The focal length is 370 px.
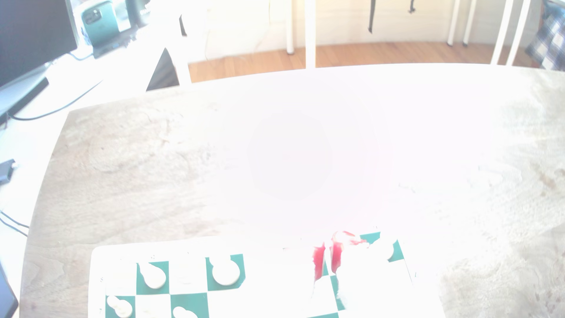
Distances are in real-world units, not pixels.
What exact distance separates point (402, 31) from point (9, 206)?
2.317m

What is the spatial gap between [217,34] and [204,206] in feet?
5.655

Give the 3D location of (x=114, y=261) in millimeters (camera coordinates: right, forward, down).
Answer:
(-192, 326, 100)

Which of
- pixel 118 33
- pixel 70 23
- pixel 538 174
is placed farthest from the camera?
pixel 118 33

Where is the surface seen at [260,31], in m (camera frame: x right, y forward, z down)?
(-0.205, 1.920, -0.759)

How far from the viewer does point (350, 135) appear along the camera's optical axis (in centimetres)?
44.7

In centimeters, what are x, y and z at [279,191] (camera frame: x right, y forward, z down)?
(-1.9, 38.9, 2.7)

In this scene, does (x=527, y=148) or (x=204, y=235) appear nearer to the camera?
(x=204, y=235)

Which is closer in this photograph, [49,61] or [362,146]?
[362,146]

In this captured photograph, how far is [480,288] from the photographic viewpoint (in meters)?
0.302

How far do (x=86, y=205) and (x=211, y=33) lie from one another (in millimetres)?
1699

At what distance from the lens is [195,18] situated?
1.770m

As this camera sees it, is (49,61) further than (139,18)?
No

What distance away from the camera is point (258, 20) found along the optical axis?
6.123ft

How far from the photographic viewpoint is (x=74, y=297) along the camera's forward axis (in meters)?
0.292

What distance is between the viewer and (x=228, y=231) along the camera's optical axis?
0.355 meters

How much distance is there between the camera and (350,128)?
1.496 ft

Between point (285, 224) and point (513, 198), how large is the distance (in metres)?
0.283

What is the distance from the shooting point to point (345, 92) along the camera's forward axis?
0.506 metres

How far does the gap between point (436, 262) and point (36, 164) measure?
578 millimetres

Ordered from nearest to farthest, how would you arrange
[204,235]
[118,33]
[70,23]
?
[204,235], [70,23], [118,33]

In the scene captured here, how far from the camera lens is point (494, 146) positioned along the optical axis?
1.429ft

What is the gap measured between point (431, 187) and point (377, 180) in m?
0.065
